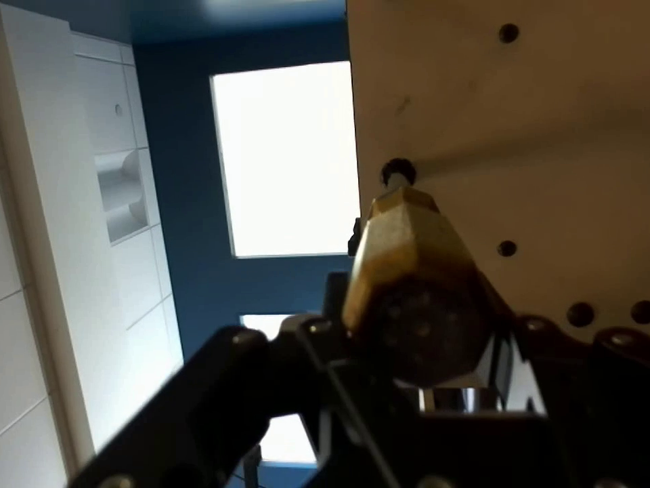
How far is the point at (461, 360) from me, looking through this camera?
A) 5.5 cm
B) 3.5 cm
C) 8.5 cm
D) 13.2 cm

D) 13.2 cm

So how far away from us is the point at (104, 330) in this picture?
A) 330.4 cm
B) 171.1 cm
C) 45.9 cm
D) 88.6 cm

A) 330.4 cm

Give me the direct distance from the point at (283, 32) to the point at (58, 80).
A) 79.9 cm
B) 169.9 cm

B) 169.9 cm

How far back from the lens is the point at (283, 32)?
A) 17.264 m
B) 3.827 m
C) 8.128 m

B) 3.827 m

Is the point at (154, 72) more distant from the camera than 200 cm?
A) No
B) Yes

B) Yes

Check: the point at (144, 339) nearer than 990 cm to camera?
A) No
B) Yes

B) Yes

